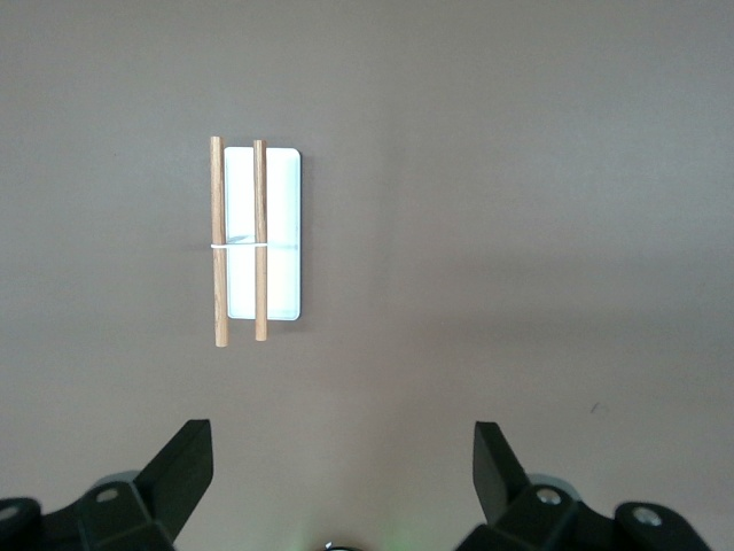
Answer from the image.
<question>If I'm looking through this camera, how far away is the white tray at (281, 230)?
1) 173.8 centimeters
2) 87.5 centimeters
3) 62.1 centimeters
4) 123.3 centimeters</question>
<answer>3) 62.1 centimeters</answer>
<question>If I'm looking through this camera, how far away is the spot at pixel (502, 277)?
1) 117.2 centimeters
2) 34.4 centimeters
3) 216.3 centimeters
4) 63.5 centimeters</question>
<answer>4) 63.5 centimeters</answer>
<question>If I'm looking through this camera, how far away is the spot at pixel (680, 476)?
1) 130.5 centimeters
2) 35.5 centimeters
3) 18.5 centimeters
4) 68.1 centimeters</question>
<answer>4) 68.1 centimeters</answer>
